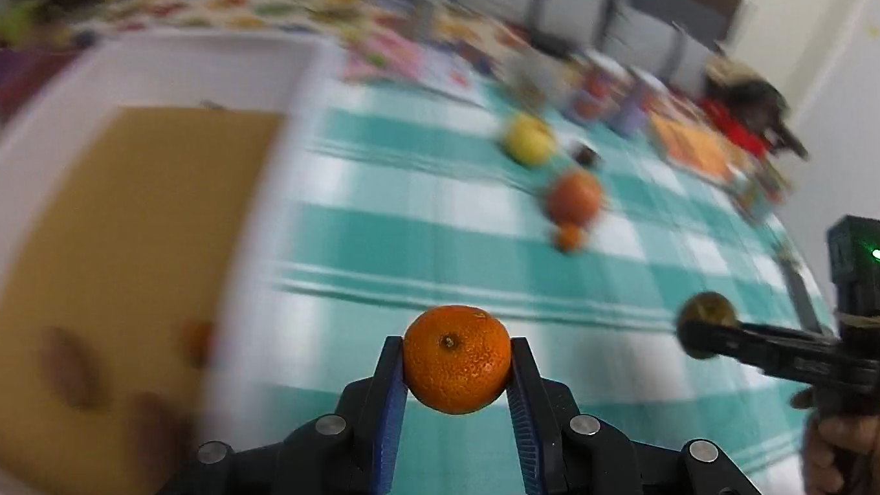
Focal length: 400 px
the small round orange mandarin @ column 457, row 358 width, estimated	30mm
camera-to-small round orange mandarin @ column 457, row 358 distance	103mm
